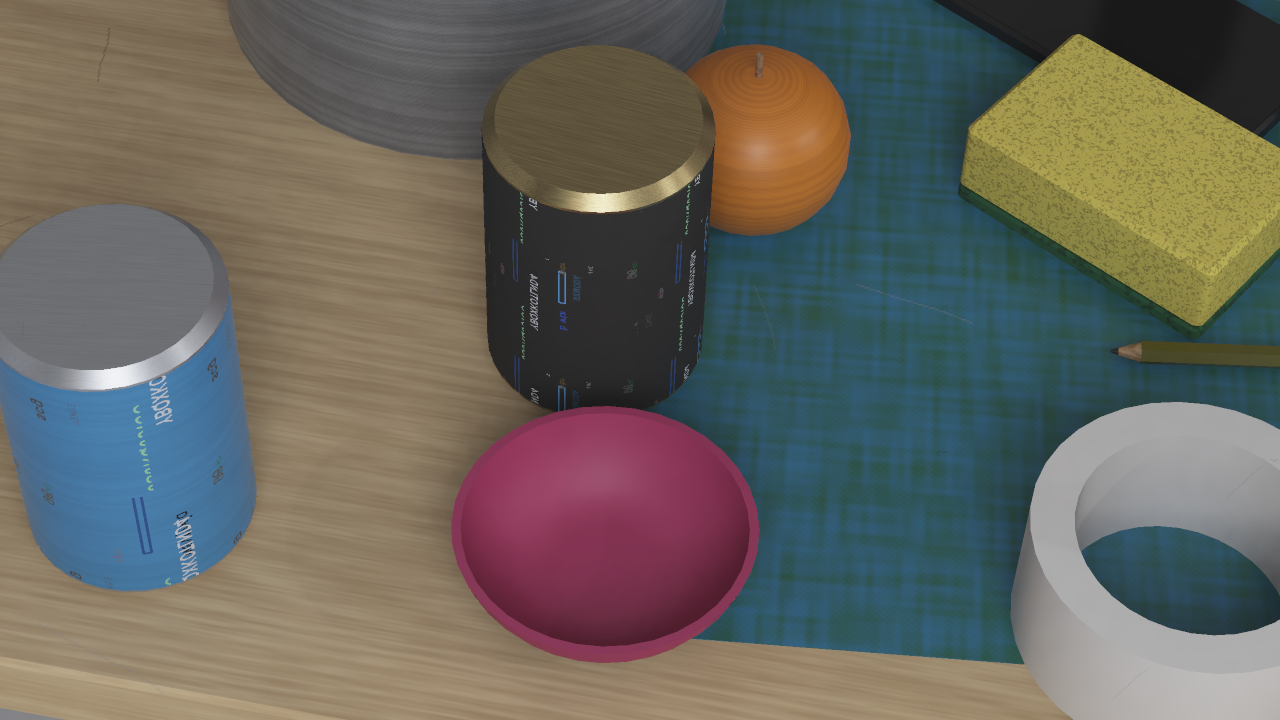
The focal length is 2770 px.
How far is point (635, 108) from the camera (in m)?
0.877
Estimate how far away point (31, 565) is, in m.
0.893
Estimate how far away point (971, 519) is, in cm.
91.3
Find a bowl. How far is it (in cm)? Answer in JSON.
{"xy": [605, 533], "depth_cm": 90.1}
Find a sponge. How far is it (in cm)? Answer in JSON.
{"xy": [1129, 184], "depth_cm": 96.2}
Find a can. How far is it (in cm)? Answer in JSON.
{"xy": [124, 396], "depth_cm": 80.8}
